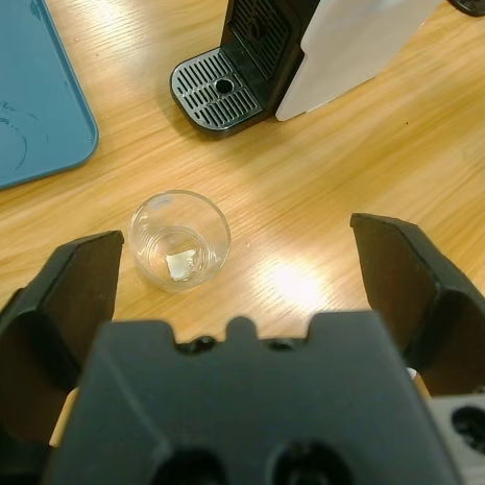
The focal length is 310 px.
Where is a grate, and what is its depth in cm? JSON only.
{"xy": [210, 91], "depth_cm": 31.6}
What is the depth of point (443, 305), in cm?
7.4
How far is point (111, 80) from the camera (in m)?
0.321
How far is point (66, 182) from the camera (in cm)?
29.1
